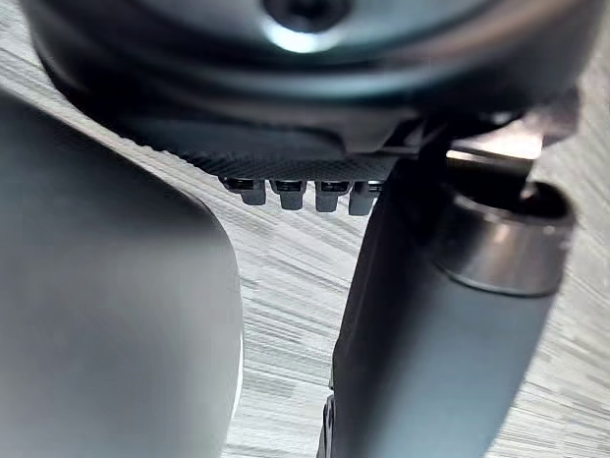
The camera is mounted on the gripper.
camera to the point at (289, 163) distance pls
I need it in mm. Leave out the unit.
63

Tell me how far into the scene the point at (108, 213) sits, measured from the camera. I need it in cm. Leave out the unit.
6.6

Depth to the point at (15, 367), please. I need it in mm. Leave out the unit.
47

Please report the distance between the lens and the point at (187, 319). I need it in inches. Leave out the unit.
3.7

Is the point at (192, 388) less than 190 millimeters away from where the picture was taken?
yes

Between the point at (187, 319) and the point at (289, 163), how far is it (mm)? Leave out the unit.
63

